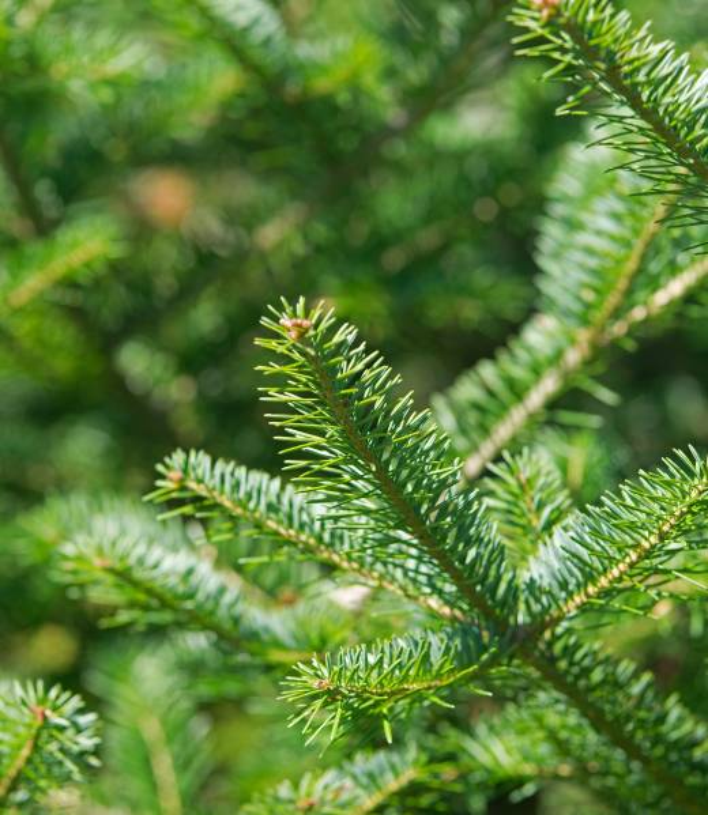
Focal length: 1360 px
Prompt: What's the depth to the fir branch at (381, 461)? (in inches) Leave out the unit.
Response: 17.4

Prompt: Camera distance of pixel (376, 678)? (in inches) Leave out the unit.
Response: 17.5

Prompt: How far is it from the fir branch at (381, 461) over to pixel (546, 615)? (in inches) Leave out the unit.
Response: 3.4

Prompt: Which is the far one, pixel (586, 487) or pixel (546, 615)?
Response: pixel (586, 487)

